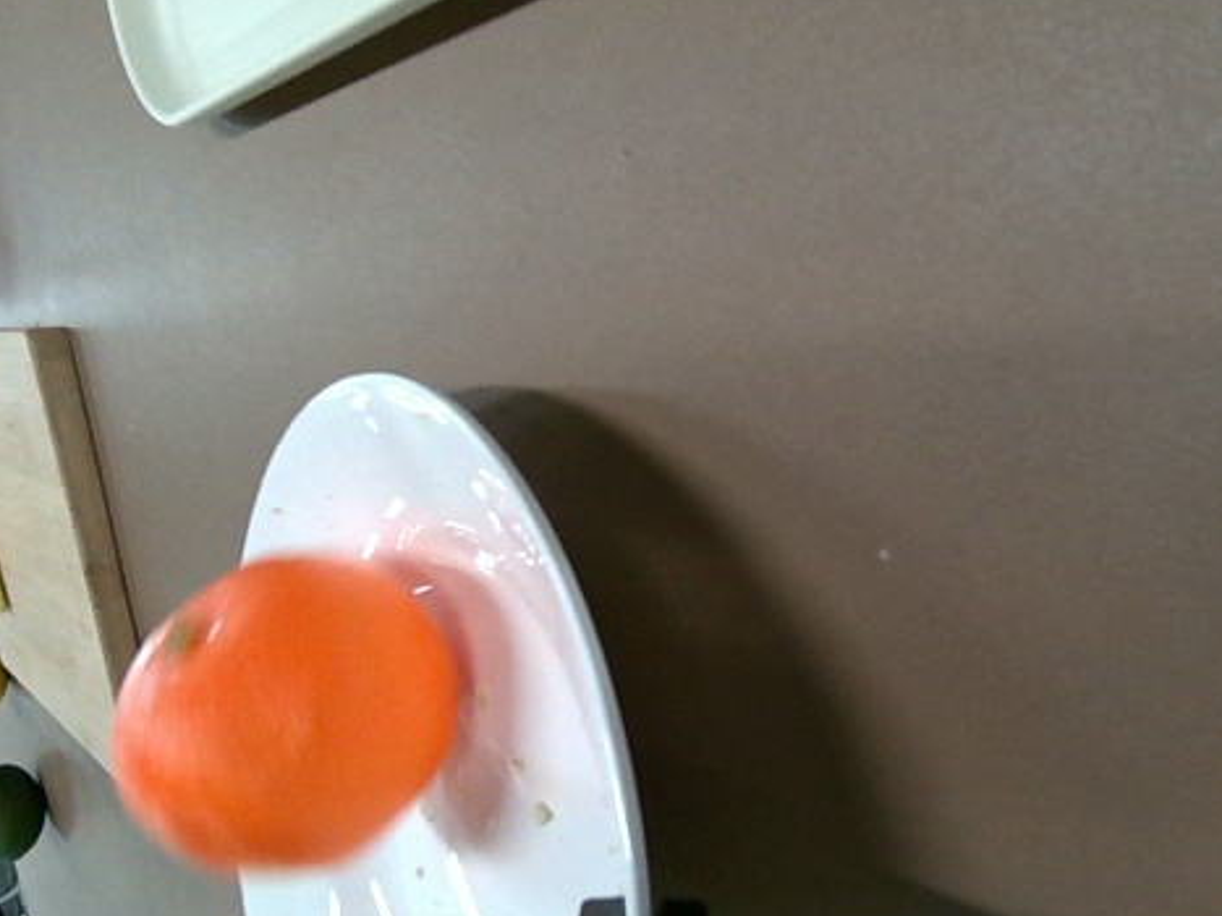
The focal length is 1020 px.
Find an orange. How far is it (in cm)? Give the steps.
Location: (286, 713)
Opposite edges: (163, 840), (413, 590)
Size in the image = √((413 − 163)² + (840 − 590)²) = 354 px
True size ≈ 7.3 cm
Distance = focal length × true size ÷ size in the image = 1020 × 7.3 ÷ 354 = 21.0 cm
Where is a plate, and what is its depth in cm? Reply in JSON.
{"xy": [582, 671], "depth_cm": 15.3}
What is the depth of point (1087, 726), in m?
0.138
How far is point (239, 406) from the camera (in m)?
0.326
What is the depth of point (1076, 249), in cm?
12.3
